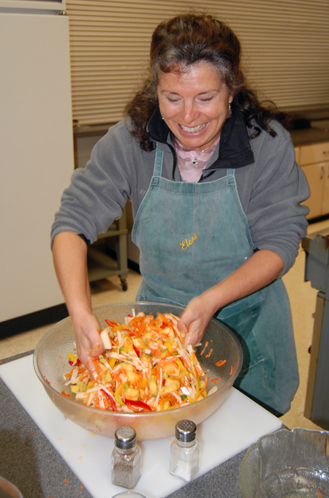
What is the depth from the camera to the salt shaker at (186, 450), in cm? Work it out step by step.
Opposite edges: (186, 419), (184, 480)
Real size across the view ≈ 10.6 cm
Size in pixels = √((186 - 184)² + (480 - 419)²) = 61 px
Focal length ≈ 470 px
Distance from the camera = focal length · real size / size in pixels = 470 · 10.6 / 61 = 81.7 cm
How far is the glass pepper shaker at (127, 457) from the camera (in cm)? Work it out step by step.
Opposite edges: (126, 426), (126, 488)
Real size across the view ≈ 10.5 cm
Size in pixels = 488 - 426 = 62 px
Distance from the camera = focal length · real size / size in pixels = 470 · 10.5 / 62 = 79.6 cm
